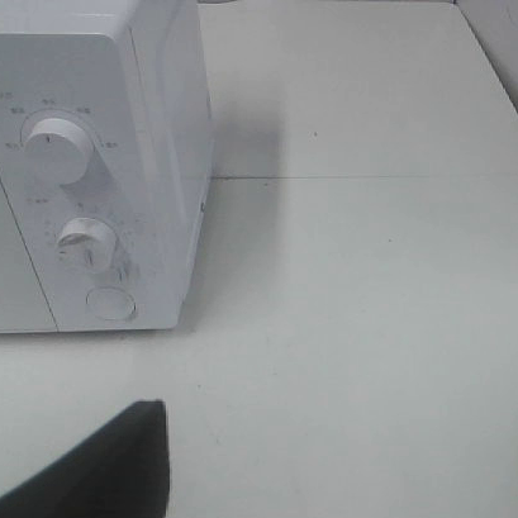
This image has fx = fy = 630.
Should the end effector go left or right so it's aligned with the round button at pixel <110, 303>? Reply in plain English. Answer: With the gripper as reference, the round button at pixel <110, 303> sits to the left.
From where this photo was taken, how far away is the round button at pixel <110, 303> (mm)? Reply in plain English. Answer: The distance between the lens and the round button at pixel <110, 303> is 488mm.
